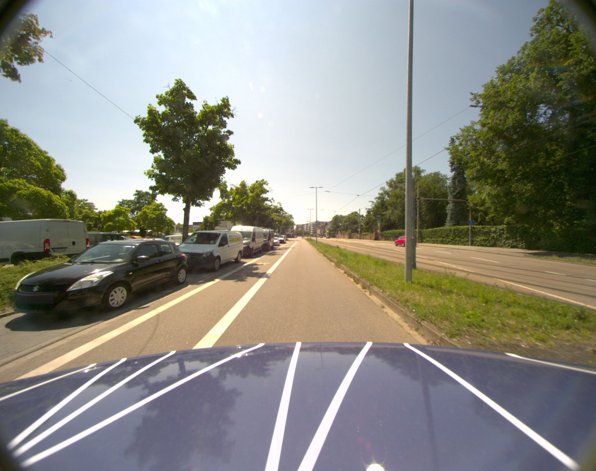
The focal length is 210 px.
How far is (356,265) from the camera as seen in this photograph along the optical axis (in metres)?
9.56

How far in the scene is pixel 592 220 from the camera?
13.3 meters

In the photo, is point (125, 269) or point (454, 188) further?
point (454, 188)

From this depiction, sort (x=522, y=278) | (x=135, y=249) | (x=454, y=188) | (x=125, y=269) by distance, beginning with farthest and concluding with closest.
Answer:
(x=454, y=188) > (x=522, y=278) > (x=135, y=249) > (x=125, y=269)

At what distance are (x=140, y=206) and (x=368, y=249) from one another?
54853 millimetres

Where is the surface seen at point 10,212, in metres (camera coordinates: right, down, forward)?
(-24.55, -2.16, 17.81)

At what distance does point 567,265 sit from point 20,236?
28009 millimetres

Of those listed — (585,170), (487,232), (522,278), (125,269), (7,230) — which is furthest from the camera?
(487,232)

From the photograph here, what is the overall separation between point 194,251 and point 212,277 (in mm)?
1355

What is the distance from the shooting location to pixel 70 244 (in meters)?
11.2

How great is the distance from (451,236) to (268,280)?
97.3ft

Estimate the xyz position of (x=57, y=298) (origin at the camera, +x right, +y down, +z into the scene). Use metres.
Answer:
(-4.48, 1.11, 3.87)

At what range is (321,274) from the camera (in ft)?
29.8

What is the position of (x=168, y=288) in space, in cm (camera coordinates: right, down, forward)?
(-436, 170, 697)

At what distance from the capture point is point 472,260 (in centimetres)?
1402

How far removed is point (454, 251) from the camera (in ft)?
68.8

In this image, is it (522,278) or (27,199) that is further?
(27,199)

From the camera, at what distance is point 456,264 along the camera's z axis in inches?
495

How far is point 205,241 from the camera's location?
11122mm

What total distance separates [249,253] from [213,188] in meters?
5.27

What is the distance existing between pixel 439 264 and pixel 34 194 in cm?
3297

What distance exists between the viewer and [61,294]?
12.6 feet

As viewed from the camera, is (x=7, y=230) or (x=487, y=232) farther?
(x=487, y=232)
